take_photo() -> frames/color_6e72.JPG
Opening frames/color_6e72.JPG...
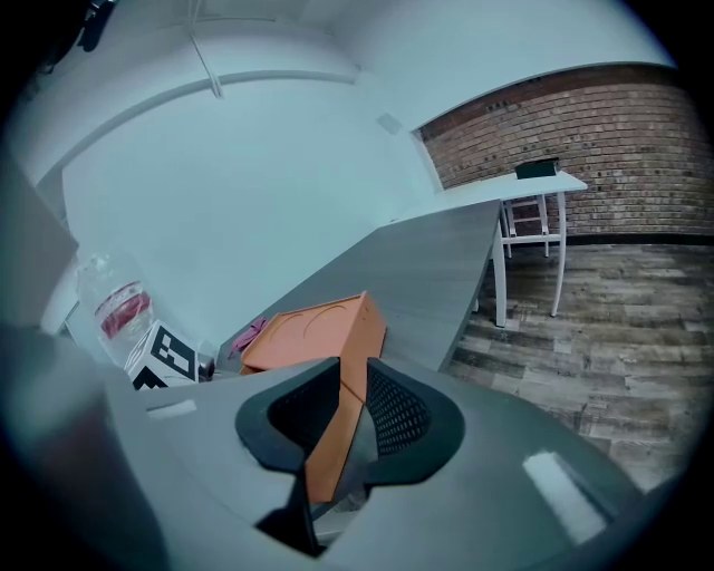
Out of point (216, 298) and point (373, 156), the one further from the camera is point (373, 156).
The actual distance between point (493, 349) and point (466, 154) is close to 145 centimeters.
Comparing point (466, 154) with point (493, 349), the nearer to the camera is point (493, 349).
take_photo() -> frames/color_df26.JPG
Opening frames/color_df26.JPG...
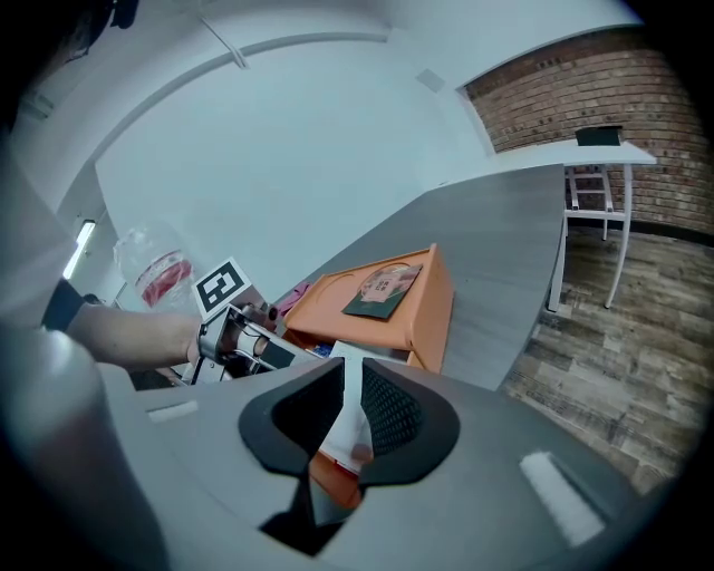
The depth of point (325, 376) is 8 centimeters.
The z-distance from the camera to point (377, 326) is 16 centimeters.
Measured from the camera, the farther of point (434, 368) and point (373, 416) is point (434, 368).
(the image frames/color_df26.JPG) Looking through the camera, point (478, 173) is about 68 centimeters away.
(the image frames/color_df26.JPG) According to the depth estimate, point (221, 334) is 13 centimeters from the camera.
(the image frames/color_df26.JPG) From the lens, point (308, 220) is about 74 centimeters away.
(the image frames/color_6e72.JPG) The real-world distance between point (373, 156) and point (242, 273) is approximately 116 centimeters.
